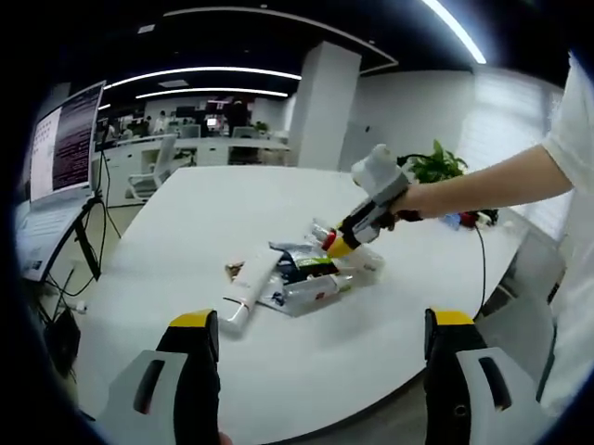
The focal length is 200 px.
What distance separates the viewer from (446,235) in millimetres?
667

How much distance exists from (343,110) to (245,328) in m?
3.06

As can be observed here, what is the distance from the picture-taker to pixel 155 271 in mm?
264

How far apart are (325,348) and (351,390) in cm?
7.1

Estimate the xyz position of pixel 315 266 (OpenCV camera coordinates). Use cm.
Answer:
(-0.1, 7.4, 37.5)

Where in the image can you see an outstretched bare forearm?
(501, 181)

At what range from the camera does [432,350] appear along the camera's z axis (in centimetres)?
6.8

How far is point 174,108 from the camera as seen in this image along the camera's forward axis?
12.584 ft

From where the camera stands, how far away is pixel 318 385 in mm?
176

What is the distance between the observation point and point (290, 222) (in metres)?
0.53

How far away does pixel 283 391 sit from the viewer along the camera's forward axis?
162 millimetres

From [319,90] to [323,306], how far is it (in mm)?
2853

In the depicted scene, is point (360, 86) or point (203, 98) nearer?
point (360, 86)

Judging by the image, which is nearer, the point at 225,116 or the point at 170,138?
the point at 170,138

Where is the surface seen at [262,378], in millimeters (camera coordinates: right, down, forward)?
(-62, 174, 171)

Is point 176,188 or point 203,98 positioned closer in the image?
point 176,188

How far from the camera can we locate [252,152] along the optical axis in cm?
323.8

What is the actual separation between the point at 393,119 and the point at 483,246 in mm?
2625
